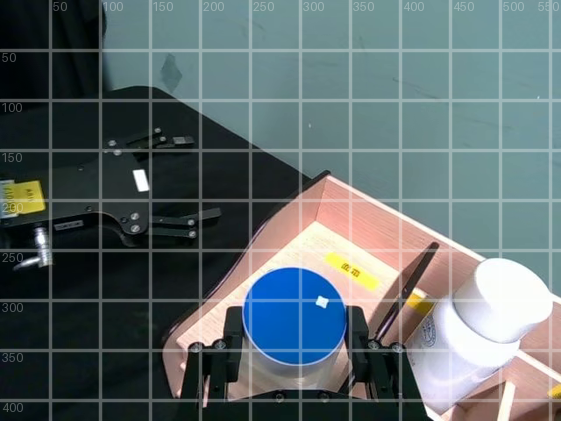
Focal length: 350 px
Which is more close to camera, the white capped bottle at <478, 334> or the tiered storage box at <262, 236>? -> The white capped bottle
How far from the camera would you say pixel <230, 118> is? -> 61.6 cm
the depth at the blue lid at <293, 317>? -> 15.7 cm
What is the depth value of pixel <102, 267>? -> 36.8 cm
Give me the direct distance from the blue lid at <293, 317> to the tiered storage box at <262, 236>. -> 11.2 cm
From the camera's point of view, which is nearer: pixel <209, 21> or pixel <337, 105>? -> Pixel <337, 105>
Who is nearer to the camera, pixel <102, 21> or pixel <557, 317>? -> Pixel <557, 317>
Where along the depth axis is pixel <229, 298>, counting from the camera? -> 26.4 cm
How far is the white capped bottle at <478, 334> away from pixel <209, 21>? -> 55.9 cm
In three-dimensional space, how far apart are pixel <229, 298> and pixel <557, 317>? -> 23.2 cm
